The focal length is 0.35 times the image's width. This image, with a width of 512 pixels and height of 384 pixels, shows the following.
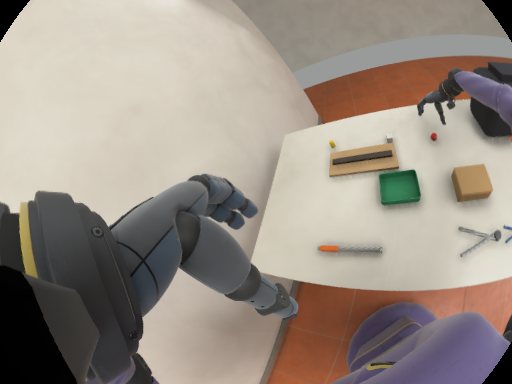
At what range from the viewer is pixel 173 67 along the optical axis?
59.6 centimetres

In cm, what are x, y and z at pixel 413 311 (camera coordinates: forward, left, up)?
(50.3, -80.0, -60.7)

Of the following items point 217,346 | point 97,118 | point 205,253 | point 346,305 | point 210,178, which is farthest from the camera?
point 346,305

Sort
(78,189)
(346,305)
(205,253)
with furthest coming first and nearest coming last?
(346,305)
(78,189)
(205,253)

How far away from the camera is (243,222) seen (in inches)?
7.12

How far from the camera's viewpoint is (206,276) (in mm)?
69

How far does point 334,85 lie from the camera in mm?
2166

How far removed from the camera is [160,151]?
568 mm

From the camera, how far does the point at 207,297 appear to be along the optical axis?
2.126 feet

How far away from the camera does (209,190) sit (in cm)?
11.7

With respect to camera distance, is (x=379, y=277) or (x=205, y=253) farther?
(x=379, y=277)

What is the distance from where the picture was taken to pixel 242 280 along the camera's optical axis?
7.6cm

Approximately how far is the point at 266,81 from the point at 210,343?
64.32 inches

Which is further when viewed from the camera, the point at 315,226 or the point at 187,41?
the point at 187,41

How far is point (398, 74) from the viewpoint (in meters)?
1.454

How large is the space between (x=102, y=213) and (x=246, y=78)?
1045 millimetres

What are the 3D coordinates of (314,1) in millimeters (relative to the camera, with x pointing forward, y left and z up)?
(1741, -1043, 3396)

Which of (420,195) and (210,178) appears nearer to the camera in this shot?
(210,178)

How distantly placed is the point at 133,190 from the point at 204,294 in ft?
1.621

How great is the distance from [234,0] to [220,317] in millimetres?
4508

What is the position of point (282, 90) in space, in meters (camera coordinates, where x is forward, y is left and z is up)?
(1.303, -0.219, 0.838)

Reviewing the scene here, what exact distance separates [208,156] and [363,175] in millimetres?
609

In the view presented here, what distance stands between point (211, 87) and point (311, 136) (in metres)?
0.545
